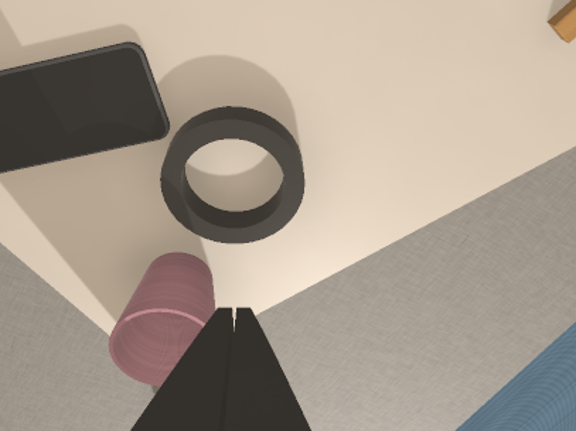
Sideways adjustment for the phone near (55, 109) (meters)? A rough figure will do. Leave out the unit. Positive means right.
-0.15
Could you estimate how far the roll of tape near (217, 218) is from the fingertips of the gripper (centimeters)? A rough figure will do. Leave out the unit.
30
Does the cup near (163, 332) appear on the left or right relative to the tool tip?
left
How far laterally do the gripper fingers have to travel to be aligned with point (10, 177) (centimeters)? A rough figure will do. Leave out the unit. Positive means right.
-20
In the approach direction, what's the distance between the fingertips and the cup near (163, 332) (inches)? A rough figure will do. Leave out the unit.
9
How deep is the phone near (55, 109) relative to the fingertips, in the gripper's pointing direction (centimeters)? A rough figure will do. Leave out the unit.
27
